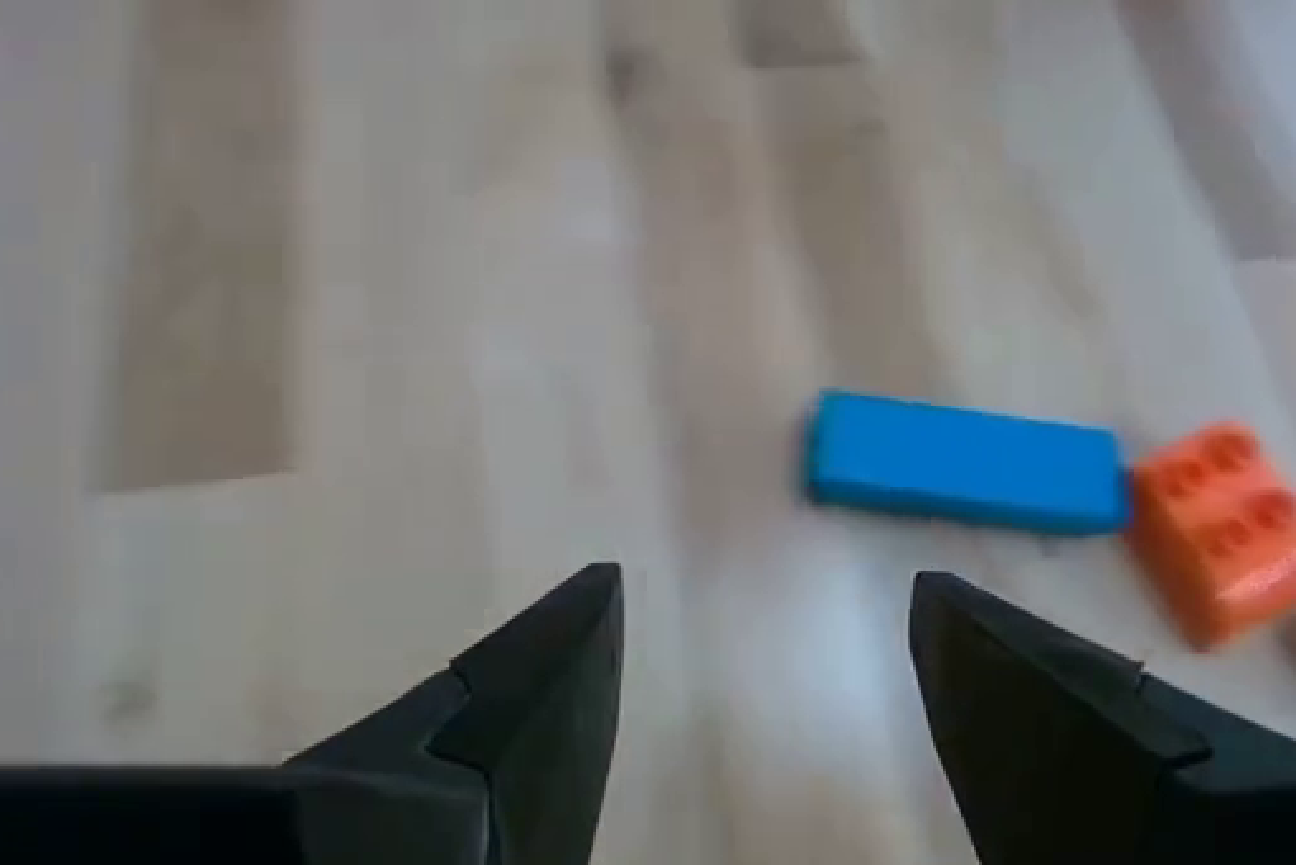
Query: Would you say the orange block at (1228, 528) is wider than 3 inches?
Result: no
Query: Guess how far the blue block at (967, 468) is from the lens. (Unit: inches) Digits only.
Result: 7.7
